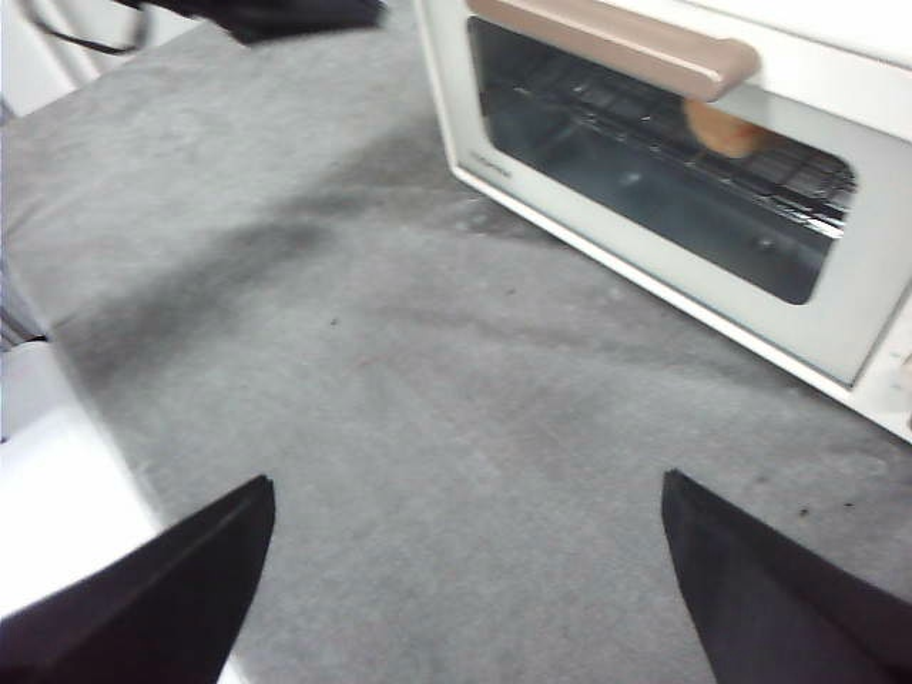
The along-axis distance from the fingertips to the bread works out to 21.7cm.
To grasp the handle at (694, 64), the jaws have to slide right.
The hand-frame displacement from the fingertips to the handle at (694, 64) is 8.2cm right, 8.1cm up and 15.2cm forward.
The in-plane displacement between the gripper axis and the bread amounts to 12.3cm right and 5.2cm up.
